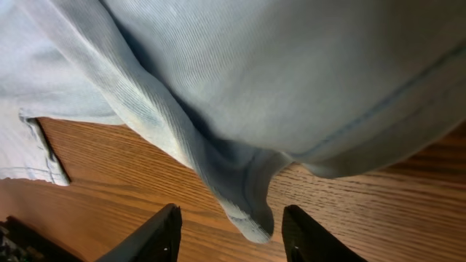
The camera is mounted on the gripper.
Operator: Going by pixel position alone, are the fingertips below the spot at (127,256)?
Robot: no
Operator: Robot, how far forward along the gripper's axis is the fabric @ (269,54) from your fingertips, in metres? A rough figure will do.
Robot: 0.02
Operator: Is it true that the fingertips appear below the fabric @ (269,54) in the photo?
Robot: yes
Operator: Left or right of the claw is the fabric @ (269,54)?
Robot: right
